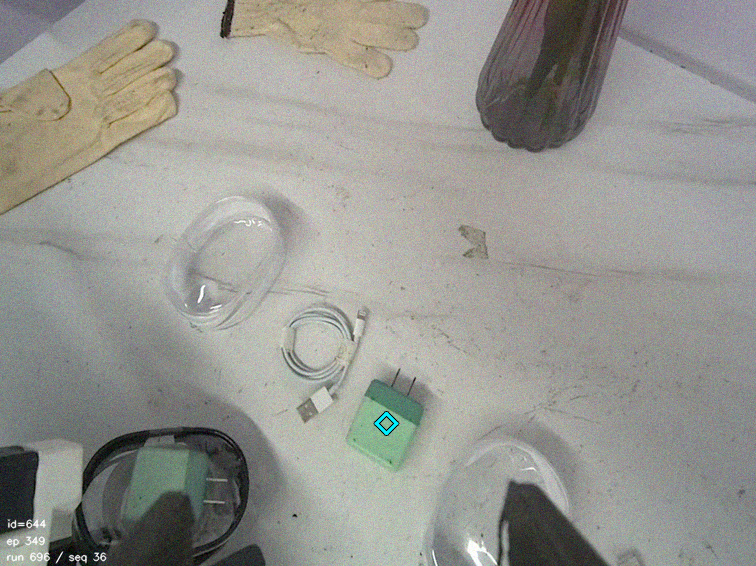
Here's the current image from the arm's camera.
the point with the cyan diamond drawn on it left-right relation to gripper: right
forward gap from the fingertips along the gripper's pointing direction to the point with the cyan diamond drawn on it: 182 millimetres
